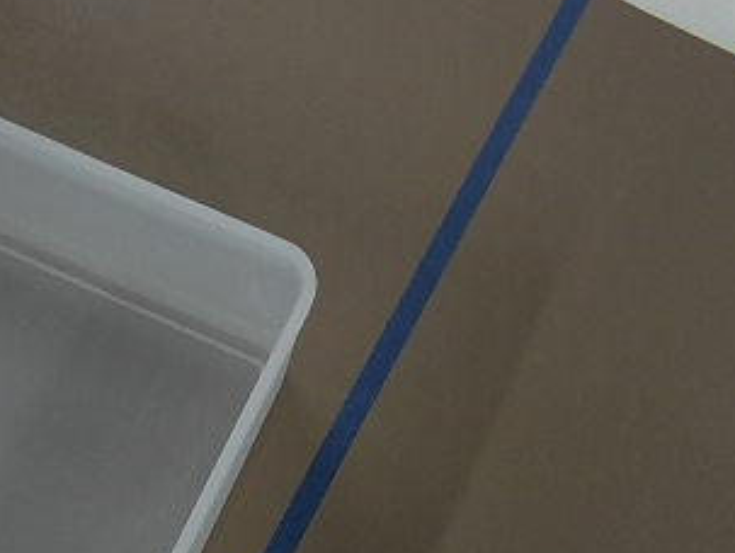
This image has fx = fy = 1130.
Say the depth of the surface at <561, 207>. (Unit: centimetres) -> 46.1 cm
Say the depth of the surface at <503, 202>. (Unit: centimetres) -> 46.0 cm
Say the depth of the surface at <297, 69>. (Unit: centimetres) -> 47.3 cm
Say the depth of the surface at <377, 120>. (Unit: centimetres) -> 46.8 cm
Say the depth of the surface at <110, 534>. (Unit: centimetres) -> 40.7 cm
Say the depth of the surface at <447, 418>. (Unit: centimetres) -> 43.0 cm
